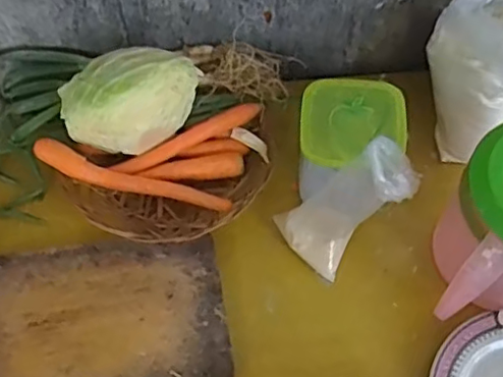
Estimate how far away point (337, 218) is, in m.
0.561
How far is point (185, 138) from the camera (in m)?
0.649
